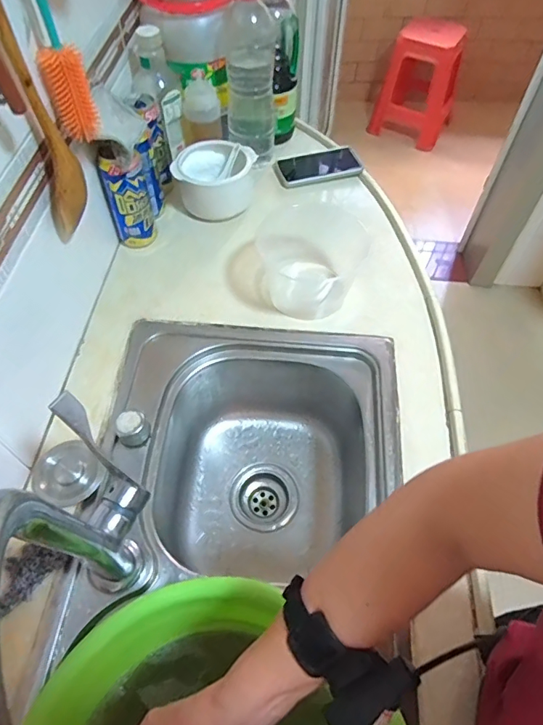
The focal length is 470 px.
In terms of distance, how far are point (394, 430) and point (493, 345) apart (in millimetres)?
1121

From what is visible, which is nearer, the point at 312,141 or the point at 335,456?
the point at 335,456

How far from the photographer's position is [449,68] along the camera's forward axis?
191.2 cm

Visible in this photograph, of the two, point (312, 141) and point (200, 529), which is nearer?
point (200, 529)

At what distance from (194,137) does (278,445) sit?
0.572 meters

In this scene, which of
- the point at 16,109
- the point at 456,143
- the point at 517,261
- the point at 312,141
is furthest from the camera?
the point at 456,143

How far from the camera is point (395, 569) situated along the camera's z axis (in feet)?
1.087

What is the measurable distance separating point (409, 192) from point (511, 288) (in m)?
0.648

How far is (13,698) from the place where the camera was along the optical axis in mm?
458

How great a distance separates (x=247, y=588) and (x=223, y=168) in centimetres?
69.8

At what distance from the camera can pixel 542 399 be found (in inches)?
58.25

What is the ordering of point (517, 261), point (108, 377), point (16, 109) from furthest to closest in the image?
point (517, 261) → point (108, 377) → point (16, 109)

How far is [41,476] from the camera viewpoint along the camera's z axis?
0.578 metres

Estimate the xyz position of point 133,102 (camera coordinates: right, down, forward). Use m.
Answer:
(-0.224, -0.422, 0.772)

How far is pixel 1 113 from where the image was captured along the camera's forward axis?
19.10 inches

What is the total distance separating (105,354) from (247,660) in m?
0.476

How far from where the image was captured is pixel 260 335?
72.9cm

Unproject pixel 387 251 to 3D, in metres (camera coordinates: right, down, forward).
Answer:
(0.195, -0.186, 0.797)

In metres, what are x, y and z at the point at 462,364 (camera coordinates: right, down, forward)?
(0.620, 0.006, 1.545)

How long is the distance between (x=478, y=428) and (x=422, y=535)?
120.3cm

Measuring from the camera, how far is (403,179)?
6.827 ft

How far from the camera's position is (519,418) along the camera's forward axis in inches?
56.57

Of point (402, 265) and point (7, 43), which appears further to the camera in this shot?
point (402, 265)
